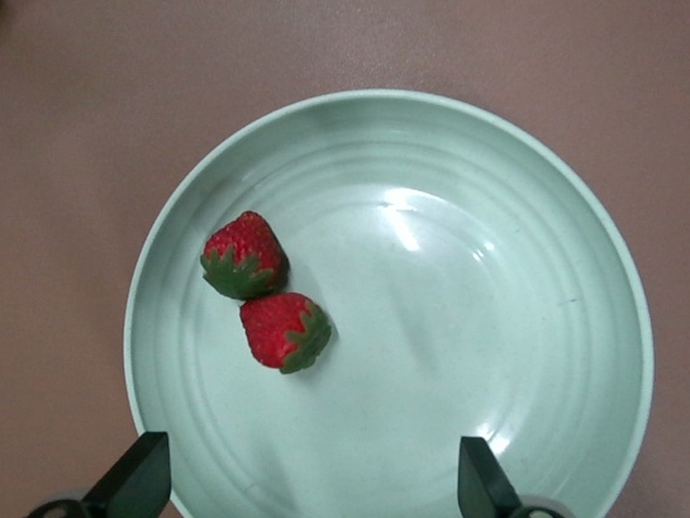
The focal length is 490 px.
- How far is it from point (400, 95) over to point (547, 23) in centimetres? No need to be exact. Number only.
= 7
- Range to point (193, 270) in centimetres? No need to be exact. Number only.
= 21
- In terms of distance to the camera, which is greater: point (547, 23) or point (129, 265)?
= point (129, 265)
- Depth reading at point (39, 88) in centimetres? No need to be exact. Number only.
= 24
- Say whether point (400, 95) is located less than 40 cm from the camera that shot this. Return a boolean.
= True
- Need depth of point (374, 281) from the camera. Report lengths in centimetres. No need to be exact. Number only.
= 20
